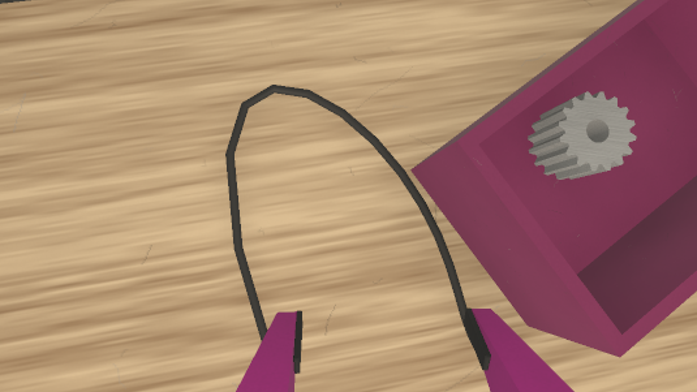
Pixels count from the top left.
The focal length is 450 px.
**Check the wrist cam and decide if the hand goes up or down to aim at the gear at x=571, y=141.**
up

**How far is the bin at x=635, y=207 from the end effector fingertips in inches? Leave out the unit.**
5.5

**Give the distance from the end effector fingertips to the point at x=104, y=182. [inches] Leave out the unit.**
5.0

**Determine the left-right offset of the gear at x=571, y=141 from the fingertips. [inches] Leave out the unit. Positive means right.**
3.1

